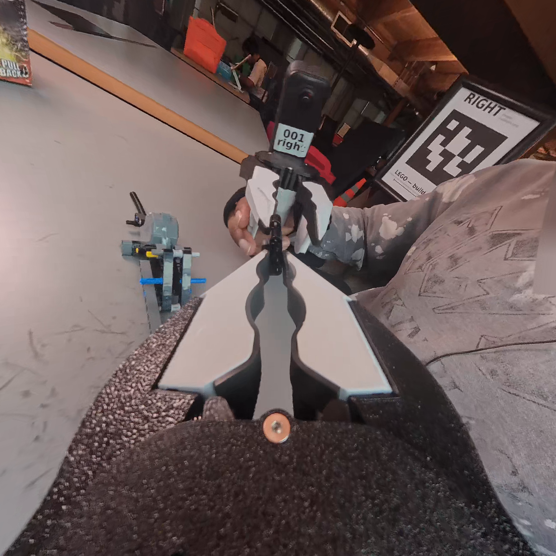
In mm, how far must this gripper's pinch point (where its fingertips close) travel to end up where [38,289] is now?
182

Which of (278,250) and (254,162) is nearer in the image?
(278,250)

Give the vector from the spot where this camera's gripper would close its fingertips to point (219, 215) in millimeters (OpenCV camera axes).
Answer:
(-99, -91, 238)

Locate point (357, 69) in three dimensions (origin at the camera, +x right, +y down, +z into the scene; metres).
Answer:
(1.675, -4.375, 4.898)

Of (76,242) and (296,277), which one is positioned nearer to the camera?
(296,277)

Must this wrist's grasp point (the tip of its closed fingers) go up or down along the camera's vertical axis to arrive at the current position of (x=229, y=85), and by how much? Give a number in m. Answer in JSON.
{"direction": "up", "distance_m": 1.940}

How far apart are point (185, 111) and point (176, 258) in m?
0.59

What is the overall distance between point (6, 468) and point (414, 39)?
6.94 metres

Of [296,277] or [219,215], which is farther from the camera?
[219,215]

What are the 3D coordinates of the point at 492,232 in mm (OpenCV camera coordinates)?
(224, -48, 243)

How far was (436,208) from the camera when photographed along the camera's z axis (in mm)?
356

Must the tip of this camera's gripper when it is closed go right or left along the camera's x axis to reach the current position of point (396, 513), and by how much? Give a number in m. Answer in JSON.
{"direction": "right", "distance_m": 0.020}

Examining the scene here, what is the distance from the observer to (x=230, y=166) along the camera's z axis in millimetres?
582

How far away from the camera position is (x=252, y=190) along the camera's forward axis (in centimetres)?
19.0

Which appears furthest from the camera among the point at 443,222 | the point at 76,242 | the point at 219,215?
the point at 219,215

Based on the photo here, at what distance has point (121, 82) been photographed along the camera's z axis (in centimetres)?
50.2

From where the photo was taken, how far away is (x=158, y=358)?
71 mm

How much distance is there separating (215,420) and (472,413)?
0.749ft

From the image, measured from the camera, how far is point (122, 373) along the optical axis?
68 millimetres

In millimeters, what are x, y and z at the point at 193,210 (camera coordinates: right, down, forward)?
(-131, -105, 360)

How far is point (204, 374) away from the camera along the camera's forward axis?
67mm

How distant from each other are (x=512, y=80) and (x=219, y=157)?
4774 mm

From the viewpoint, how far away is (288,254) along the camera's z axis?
0.13 meters

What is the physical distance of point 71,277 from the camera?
19.3 cm

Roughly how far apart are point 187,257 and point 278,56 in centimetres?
627.1

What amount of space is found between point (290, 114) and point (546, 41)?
4848 millimetres

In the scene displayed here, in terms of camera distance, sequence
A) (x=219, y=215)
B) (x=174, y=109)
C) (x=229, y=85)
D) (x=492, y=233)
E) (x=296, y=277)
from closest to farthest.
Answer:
(x=296, y=277) → (x=492, y=233) → (x=219, y=215) → (x=174, y=109) → (x=229, y=85)
